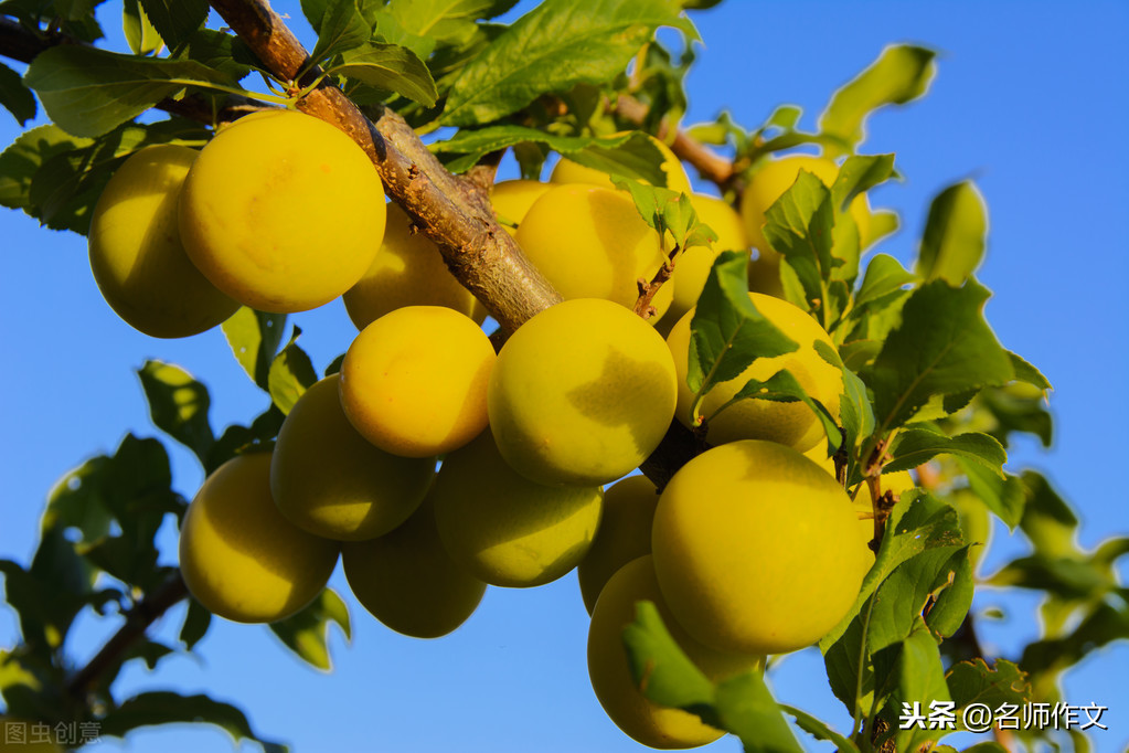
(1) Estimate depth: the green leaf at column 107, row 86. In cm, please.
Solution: Depth: 27.8 centimetres.
